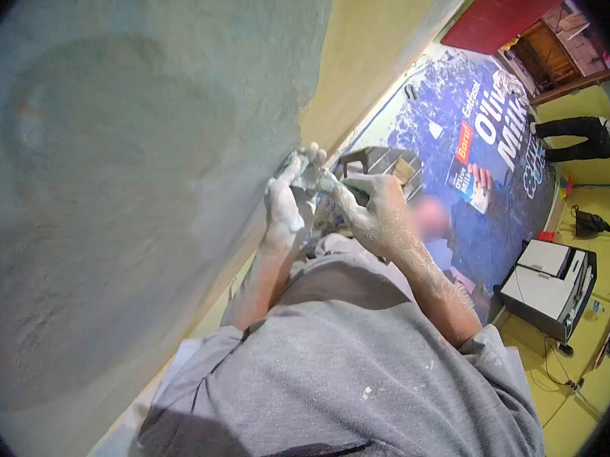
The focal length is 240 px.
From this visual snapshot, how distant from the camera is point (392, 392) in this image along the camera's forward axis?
0.145 m

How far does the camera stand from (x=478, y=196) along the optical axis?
1395mm

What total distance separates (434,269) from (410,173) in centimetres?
78.9

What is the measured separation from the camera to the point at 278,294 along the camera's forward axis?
1.161 ft

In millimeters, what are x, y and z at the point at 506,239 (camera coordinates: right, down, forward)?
(1695, 88, 1416)

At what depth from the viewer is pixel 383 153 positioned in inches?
36.01

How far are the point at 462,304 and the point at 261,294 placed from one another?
294mm

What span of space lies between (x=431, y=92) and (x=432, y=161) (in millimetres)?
555

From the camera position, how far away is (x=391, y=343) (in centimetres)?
20.3

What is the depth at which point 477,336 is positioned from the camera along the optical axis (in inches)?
8.51

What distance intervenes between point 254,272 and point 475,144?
186.7 centimetres

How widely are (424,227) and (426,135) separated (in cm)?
62.4

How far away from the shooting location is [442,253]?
1.342 m

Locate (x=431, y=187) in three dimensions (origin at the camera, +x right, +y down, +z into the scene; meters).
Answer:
(0.837, -0.269, 1.373)

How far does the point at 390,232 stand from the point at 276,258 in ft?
0.573

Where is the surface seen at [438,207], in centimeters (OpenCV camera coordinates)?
(90.3, -14.0, 139.3)

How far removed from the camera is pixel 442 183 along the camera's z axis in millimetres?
1370

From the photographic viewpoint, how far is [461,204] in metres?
1.383
